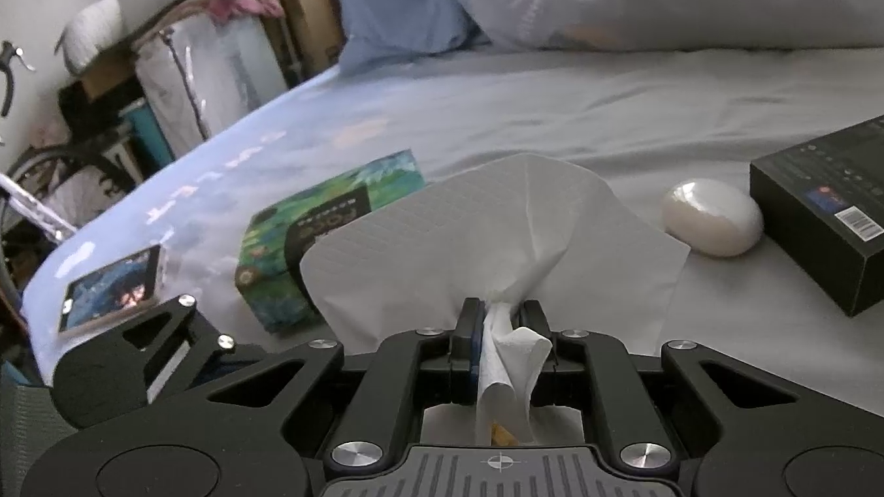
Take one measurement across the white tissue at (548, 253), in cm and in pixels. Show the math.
Real span: about 12.4 cm
Endpoints: (306, 253), (687, 254)
Apparent span = sqrt((687 - 306)^2 + (254 - 253)^2) = 381 px
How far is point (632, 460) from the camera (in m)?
0.05
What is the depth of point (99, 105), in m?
1.10
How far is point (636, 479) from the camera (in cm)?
5.0
